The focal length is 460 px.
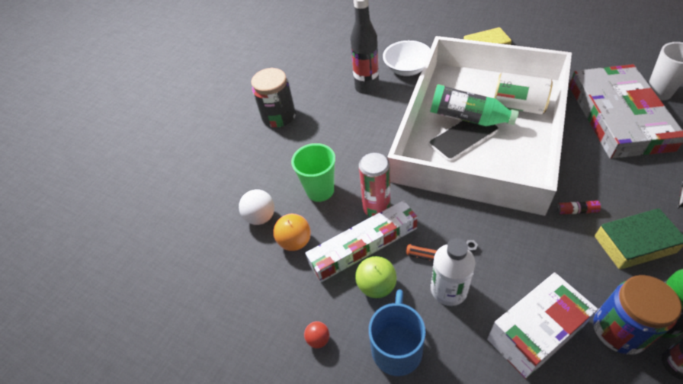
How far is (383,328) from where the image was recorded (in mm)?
730

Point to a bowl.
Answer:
(406, 57)

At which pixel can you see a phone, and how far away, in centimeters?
[461, 139], 96.2 centimeters

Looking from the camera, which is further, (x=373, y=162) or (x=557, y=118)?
(x=557, y=118)

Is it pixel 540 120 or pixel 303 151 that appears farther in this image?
pixel 540 120

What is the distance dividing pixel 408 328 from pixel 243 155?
526 mm

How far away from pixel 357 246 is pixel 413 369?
0.716 ft

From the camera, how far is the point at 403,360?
0.637 metres

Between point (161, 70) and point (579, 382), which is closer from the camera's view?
point (579, 382)

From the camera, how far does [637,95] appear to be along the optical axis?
3.103 ft

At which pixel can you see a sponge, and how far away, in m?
[639,238], 0.751 m

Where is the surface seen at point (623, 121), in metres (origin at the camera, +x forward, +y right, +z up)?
(0.905, 0.562, 0.140)

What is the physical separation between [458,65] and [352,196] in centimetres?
46.4

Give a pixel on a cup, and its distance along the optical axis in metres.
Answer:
(315, 164), 0.913 metres

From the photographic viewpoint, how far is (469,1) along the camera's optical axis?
4.258 feet

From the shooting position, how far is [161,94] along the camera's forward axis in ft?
3.856

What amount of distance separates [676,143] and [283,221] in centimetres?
77.0

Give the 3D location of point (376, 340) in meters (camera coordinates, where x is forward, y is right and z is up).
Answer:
(0.724, 0.056, -0.237)

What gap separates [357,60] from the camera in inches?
40.46

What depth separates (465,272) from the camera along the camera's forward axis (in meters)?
0.675

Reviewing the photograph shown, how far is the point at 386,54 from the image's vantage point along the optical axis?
113.2 cm
